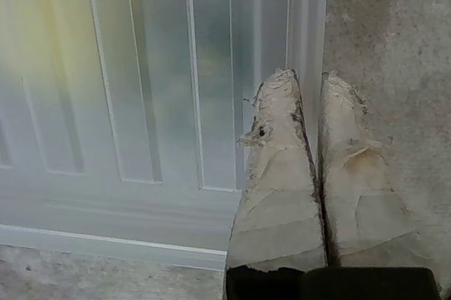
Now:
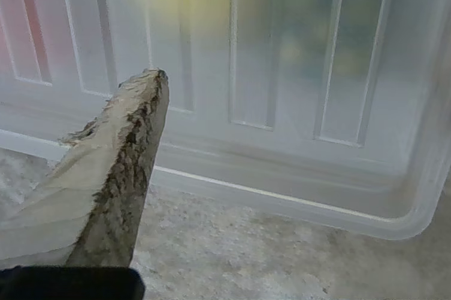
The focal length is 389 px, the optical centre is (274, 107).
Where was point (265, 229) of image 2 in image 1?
[183, 277]
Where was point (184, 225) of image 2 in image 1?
[103, 283]
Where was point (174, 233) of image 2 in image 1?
[94, 293]
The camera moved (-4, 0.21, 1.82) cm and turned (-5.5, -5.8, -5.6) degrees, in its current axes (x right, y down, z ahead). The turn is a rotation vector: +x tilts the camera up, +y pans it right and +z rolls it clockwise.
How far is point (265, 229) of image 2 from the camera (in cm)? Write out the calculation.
Match in image 1: (183, 277)
Lens distortion: small
Corrected for the turn = (183, 277) rotated by (5.5, 5.8, 5.6) degrees = (213, 224)
Shift in x = 213 - 265 = -52 px
Pixels from centre = 213 - 274 = -61 px
Depth = (focal length · move right - pixels from centre · move ahead) / shift = (389 · (-4) - (-61) · 1.82) / (-52) = (-1556 - (-111.02)) / (-52) = -1444.98 / (-52) = 27.8 cm
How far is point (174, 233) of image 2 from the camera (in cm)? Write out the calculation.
Match in image 1: (94, 293)
Lens distortion: small
Corrected for the turn = (94, 293) rotated by (5.5, 5.8, 5.6) degrees = (131, 228)
Shift in x = 131 - 174 = -43 px
Pixels from centre = 131 - 274 = -143 px
Depth = (focal length · move right - pixels from centre · move ahead) / shift = (389 · (-4) - (-143) · 1.82) / (-43) = (-1556 - (-260.26)) / (-43) = -1295.74 / (-43) = 30.1 cm
